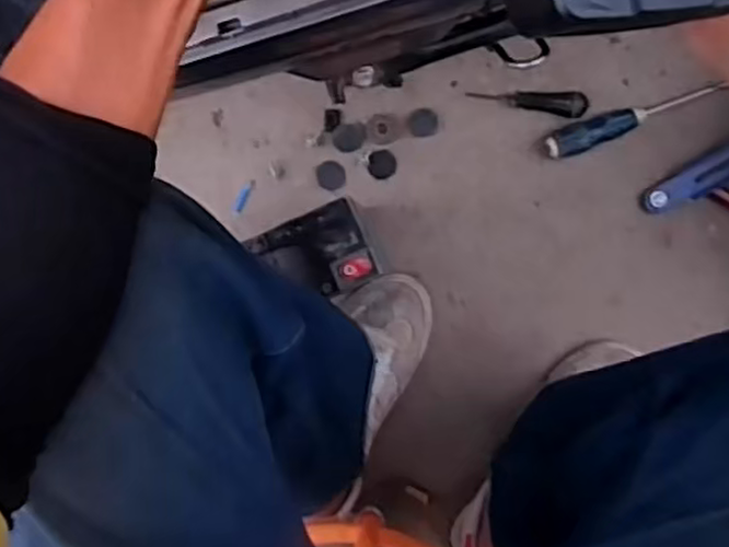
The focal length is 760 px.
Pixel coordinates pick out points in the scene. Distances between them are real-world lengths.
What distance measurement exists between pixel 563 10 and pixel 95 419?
0.942ft

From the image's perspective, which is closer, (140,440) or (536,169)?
(140,440)

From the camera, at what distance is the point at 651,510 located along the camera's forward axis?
1.333ft

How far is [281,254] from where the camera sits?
64.3cm

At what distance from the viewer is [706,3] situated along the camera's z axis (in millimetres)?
218

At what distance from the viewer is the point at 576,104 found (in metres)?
0.750

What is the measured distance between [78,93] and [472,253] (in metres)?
0.540

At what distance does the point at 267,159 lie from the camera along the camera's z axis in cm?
80.8

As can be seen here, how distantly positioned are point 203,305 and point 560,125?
480mm

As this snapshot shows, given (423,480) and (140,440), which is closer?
(140,440)

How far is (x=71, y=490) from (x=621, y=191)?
590mm

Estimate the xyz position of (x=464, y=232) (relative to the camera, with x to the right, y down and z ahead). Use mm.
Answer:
(104, -43, 792)

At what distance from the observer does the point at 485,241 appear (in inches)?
31.13

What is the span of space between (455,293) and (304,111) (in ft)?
0.818

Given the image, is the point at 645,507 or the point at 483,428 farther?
the point at 483,428

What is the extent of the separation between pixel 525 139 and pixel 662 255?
17.9cm

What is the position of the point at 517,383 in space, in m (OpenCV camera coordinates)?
(0.160, 0.115, 0.795)

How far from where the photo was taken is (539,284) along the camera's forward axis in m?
0.783

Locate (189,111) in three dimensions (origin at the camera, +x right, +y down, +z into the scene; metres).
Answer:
(-0.189, -0.176, 0.822)

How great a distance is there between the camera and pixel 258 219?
809 millimetres

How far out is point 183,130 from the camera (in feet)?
2.699
